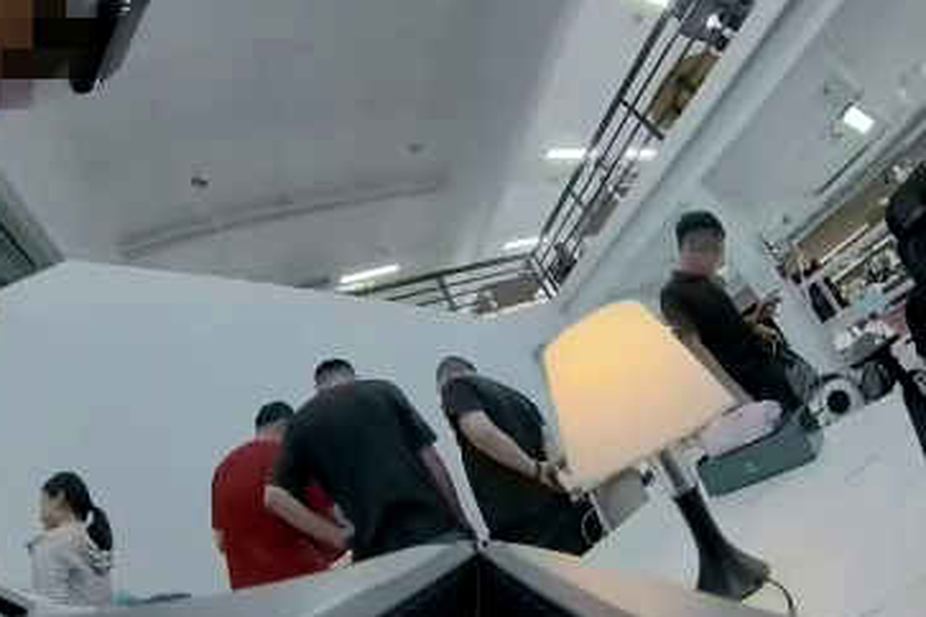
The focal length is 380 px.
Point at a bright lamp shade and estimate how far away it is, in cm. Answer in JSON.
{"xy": [631, 393], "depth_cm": 38.0}
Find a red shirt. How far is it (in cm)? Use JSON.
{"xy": [261, 549], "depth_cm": 127.0}
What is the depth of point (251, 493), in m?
1.343
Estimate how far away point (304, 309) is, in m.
2.489
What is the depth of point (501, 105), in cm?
462.4
